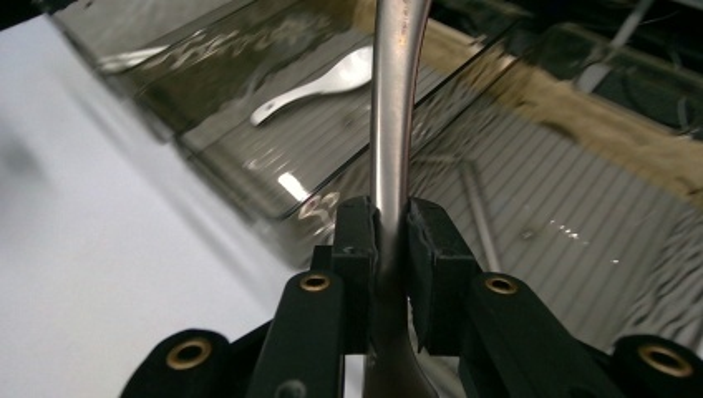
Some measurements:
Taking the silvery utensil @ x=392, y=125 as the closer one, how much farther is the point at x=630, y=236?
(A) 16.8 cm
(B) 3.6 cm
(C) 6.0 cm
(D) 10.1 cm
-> (A) 16.8 cm
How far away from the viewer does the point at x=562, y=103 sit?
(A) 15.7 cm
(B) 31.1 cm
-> (B) 31.1 cm
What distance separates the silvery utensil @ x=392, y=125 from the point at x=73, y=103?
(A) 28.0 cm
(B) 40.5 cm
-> (B) 40.5 cm
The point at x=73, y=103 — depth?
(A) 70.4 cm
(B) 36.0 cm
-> (B) 36.0 cm
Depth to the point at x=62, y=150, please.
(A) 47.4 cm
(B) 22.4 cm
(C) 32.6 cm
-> (C) 32.6 cm
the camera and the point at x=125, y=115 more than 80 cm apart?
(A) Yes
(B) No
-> (B) No
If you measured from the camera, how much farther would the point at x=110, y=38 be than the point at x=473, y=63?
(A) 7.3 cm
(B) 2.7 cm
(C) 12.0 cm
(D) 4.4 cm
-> (C) 12.0 cm
